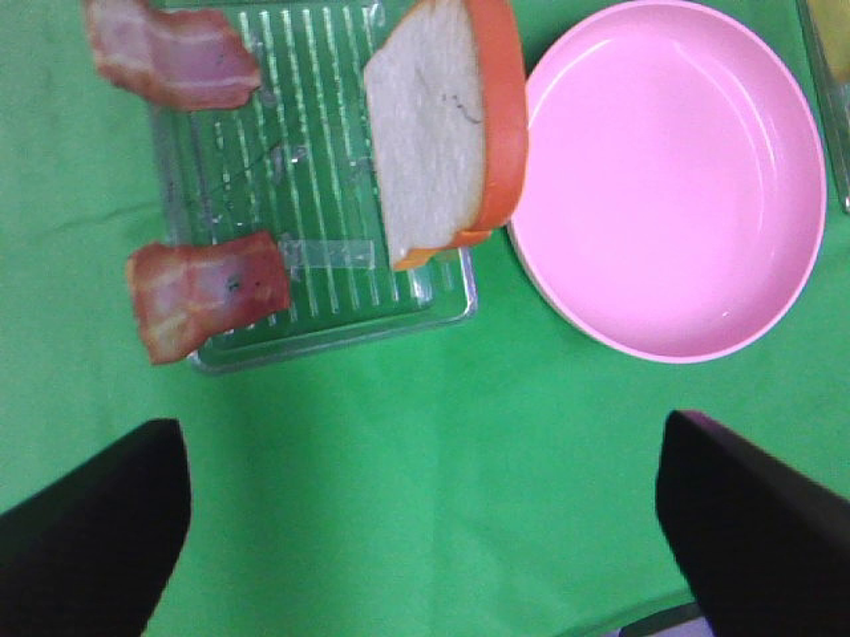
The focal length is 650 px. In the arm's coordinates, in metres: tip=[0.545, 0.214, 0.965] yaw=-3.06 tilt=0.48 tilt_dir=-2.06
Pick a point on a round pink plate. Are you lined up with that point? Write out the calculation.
Round pink plate: pixel (668, 222)
Where the gripper would land: (293, 362)
Error right in the image ≈ 0.224 m
Error up in the image ≈ 0.085 m
Image right, in the arm's axes = (cos(yaw), sin(yaw)) = (cos(-3.06), sin(-3.06)) = (-0.997, -0.082)
Image up, in the arm's axes = (-sin(yaw), cos(yaw)) = (0.082, -0.997)
Move = error right × image right + error up × image up = 0.224 × (-0.997, -0.082) + 0.085 × (0.082, -0.997) = (-0.216, -0.103) m
New position = tip + move = (0.545, 0.214) + (-0.216, -0.103) = (0.329, 0.111) m
Length of the move = √((-0.216)² + (-0.103)²) = 0.239 m
Lined up (within 0.02 m)? 0.239 ≥ 0.02, so no
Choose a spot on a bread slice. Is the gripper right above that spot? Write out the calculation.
Bread slice: pixel (446, 76)
Where the gripper would land: (293, 362)
Error right in the image ≈ 0.046 m
Error up in the image ≈ 0.120 m
Image right, in the arm's axes = (cos(yaw), sin(yaw)) = (cos(-3.06), sin(-3.06)) = (-0.997, -0.082)
Image up, in the arm's axes = (-sin(yaw), cos(yaw)) = (0.082, -0.997)
Move = error right × image right + error up × image up = 0.046 × (-0.997, -0.082) + 0.120 × (0.082, -0.997) = (-0.036, -0.123) m
New position = tip + move = (0.545, 0.214) + (-0.036, -0.123) = (0.509, 0.091) m
Length of the move = √((-0.036)² + (-0.123)²) = 0.128 m
Lined up (within 0.02 m)? 0.128 ≥ 0.02, so no
